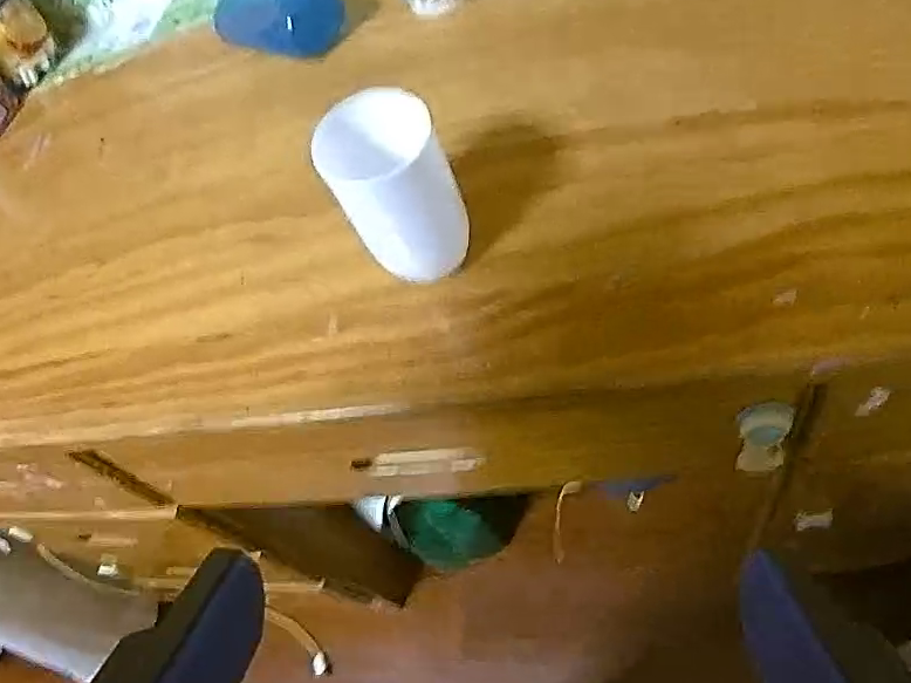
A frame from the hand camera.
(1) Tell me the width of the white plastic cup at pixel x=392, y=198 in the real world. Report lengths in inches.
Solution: 2.2 inches
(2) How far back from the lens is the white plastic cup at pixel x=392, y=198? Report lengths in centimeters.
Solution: 31.9 centimeters
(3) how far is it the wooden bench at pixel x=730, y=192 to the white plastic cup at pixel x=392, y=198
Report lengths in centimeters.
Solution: 17.7 centimeters
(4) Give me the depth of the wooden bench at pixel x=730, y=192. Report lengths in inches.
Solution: 14.4 inches
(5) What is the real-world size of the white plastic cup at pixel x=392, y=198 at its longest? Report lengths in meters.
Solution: 0.103 meters
